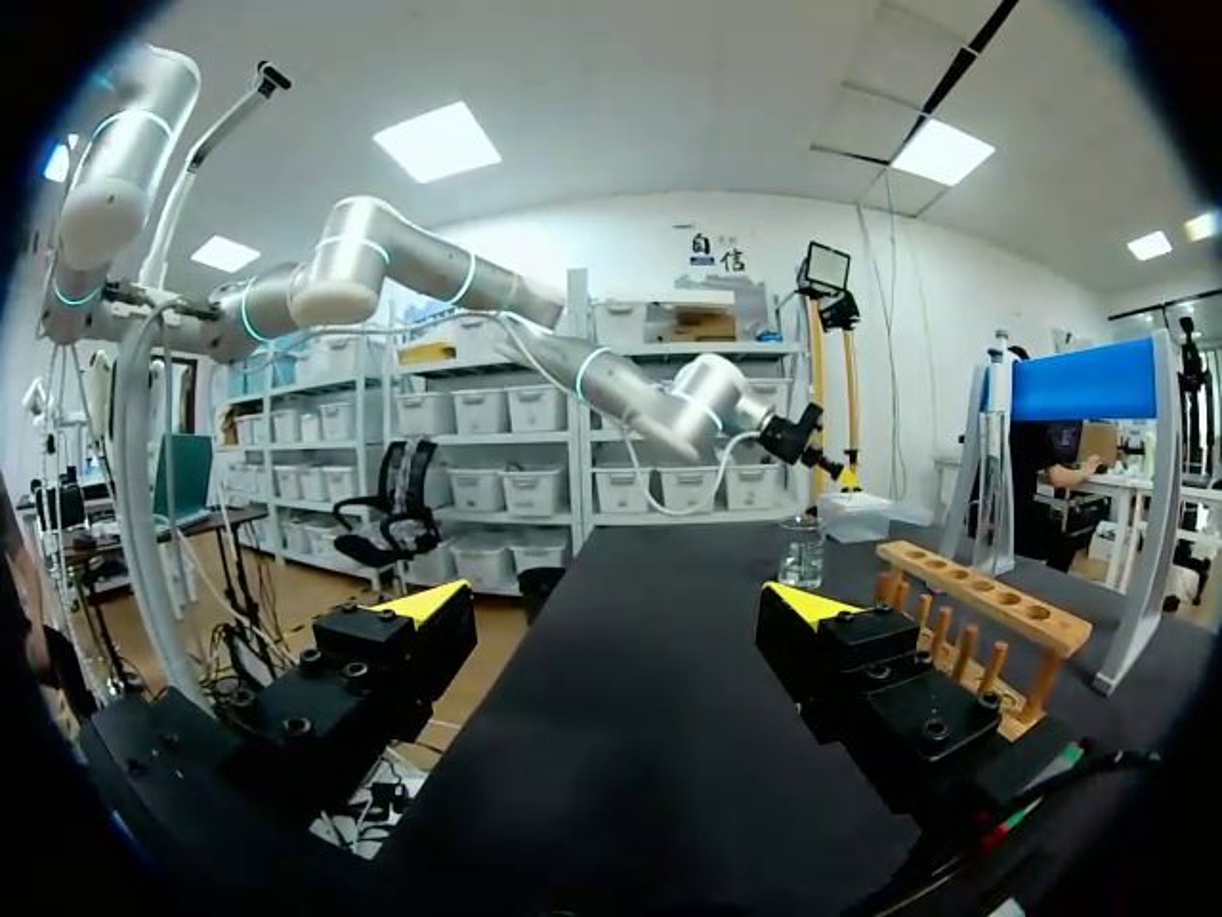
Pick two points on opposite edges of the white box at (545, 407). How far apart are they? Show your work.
Physical size ~ 30.1 cm
Edge pixels: (509, 410), (566, 406)
Size in pixels = sqrt((566 - 509)**2 + (410 - 406)**2) = 57 px
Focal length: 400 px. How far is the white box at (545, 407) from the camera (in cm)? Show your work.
Distance = focal length * physical size / size in pixels = 400 * 30.1 / 57 = 211.2 cm
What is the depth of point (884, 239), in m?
2.253
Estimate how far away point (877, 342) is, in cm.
227.8
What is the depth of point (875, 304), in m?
2.275
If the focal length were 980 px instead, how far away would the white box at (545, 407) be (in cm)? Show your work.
Distance = focal length * physical size / size in pixels = 980 * 30.1 / 57 = 517.5 cm
